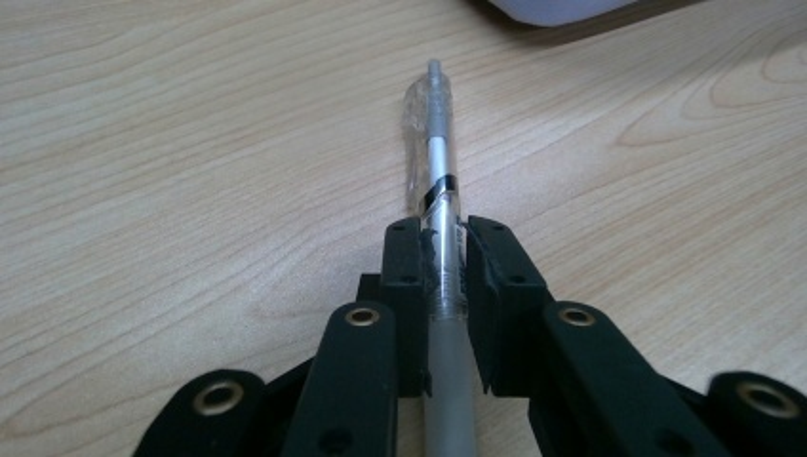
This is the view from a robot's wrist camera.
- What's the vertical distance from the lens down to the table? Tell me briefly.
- The lens's height over the table is 11cm.
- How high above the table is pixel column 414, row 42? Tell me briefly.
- Relative to the table, the height of pixel column 414, row 42 is 0cm.
